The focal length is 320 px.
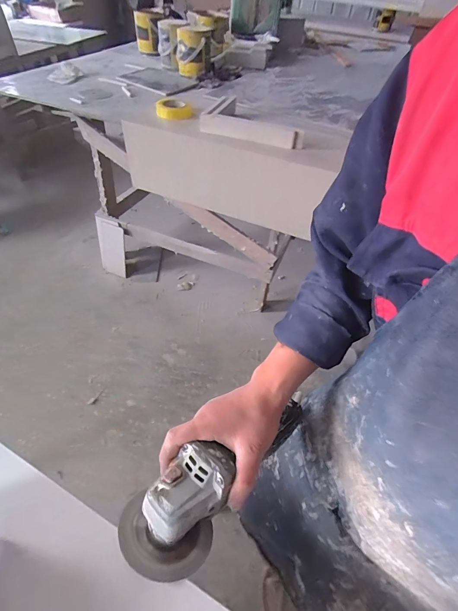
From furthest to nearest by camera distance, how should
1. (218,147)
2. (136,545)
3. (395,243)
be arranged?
(218,147) → (136,545) → (395,243)

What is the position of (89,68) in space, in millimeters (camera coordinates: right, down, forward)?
(-667, -1130, 1552)

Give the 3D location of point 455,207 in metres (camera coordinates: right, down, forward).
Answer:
(0.150, -0.065, 0.215)

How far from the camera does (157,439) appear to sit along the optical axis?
1254 millimetres

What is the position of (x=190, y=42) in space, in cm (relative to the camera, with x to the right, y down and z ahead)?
(-16.4, -112.9, 139.6)

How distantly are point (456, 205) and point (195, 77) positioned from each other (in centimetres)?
156.0

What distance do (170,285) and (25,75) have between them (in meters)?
1.135

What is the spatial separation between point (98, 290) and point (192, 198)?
3.072 feet

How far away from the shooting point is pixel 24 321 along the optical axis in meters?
1.627

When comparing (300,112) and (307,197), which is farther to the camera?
(300,112)

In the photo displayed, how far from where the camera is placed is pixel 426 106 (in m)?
0.222

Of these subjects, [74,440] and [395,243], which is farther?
[74,440]

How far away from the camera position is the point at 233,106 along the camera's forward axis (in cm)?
115.2

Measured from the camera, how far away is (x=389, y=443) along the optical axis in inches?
10.92

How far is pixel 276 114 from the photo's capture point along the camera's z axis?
3.914 feet

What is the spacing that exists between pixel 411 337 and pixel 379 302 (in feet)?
0.301

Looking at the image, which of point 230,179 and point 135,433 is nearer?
point 230,179

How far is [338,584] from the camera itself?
0.533 metres

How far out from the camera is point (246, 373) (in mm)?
1456

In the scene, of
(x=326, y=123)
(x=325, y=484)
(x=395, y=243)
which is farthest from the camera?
(x=326, y=123)

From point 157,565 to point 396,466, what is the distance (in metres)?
0.240

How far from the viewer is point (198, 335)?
1620 mm

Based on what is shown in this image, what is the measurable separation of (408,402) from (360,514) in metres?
0.166
